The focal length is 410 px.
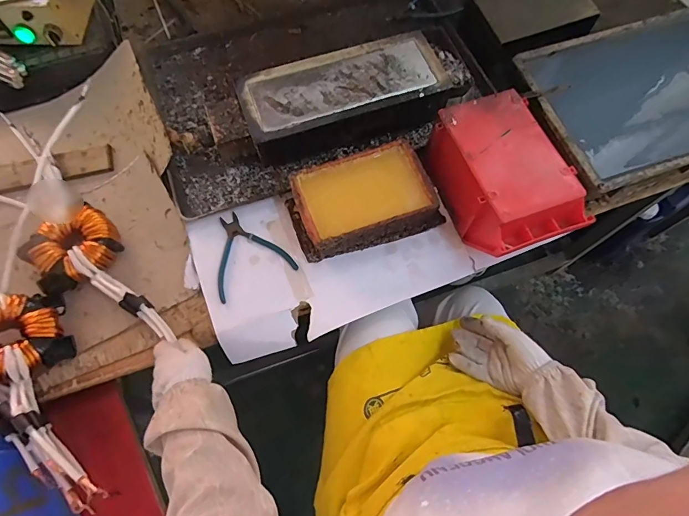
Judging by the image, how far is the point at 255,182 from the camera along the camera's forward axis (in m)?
0.700

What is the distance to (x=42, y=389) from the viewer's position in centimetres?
58.9

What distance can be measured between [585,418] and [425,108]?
20.43 inches

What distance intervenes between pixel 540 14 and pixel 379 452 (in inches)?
33.31

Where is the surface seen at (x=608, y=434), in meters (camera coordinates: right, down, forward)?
(0.301, 0.201, 0.470)

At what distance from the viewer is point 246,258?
0.647 metres

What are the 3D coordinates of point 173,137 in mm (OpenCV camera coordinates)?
(-285, -200, 684)

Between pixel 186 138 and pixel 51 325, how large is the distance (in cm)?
34.9

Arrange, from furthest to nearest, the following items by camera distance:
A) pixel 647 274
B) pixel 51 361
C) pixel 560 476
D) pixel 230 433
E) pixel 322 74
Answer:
pixel 647 274 → pixel 322 74 → pixel 51 361 → pixel 230 433 → pixel 560 476

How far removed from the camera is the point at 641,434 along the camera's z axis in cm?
45.8

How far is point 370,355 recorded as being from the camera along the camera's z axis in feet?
1.985

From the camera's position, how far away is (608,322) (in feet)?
4.611

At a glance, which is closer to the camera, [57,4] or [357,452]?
[357,452]

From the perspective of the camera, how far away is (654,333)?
1.403 metres

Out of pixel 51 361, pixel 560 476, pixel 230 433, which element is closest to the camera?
pixel 560 476

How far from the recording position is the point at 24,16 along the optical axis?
0.708m

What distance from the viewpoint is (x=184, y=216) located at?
664 millimetres

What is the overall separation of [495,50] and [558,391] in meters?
0.614

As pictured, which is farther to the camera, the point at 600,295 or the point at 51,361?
the point at 600,295

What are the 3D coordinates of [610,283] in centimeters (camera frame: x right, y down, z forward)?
(94.8, 9.2, 146.8)

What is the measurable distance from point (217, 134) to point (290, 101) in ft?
0.423

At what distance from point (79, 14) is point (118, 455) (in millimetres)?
764

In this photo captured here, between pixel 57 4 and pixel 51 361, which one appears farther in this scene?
pixel 57 4
